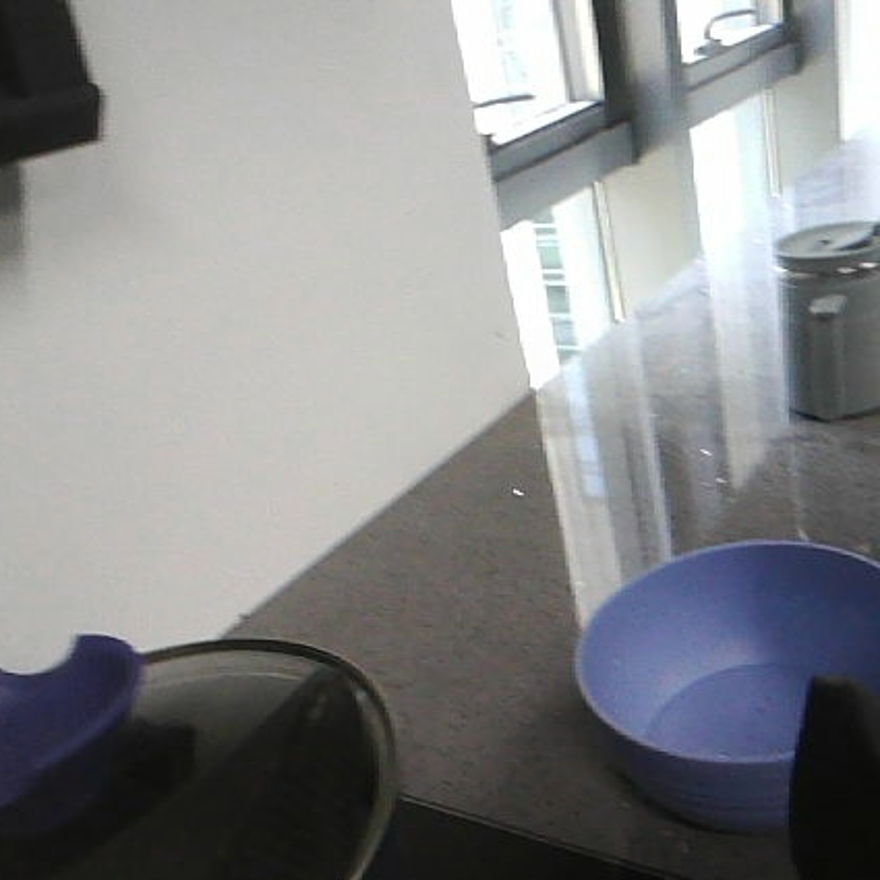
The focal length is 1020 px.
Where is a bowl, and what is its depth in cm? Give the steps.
Position in the image: (698, 661)
Opposite edges: (621, 771), (879, 563)
Apparent span = sqrt((879 - 621)^2 + (771 - 563)^2) = 331 px
Physical span ≈ 14.4 cm
Depth = focal length * physical span / apparent span = 1020 * 14.4 / 331 = 44.4 cm
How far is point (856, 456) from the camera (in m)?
0.68
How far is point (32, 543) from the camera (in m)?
0.51
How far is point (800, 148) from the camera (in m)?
2.26
